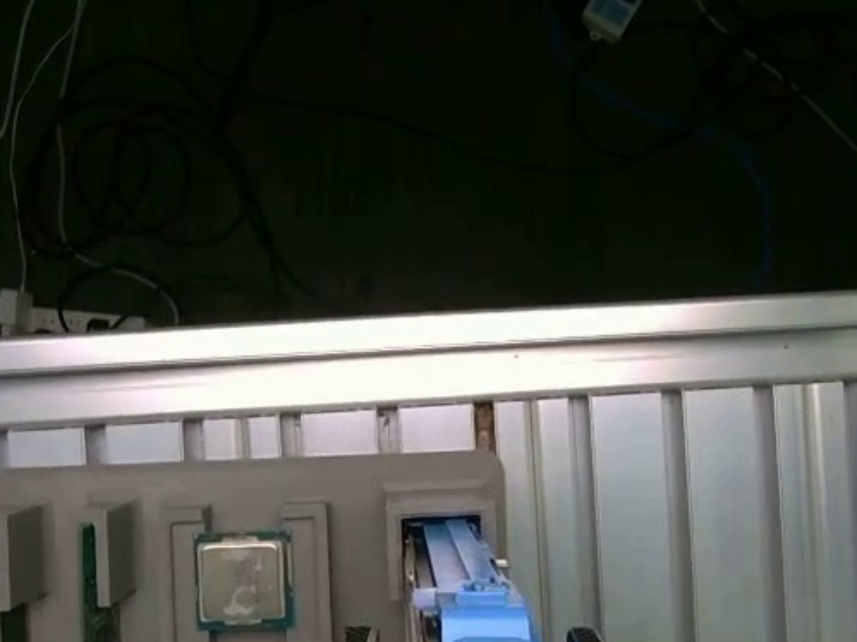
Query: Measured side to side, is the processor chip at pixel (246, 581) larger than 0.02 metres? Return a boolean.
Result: true
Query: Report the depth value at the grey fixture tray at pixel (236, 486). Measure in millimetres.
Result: 268 millimetres
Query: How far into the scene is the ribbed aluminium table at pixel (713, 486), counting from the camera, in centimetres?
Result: 28.6 centimetres
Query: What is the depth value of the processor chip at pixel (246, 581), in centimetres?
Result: 25.6 centimetres
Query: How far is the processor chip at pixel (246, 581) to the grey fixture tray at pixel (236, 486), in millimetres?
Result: 37 millimetres
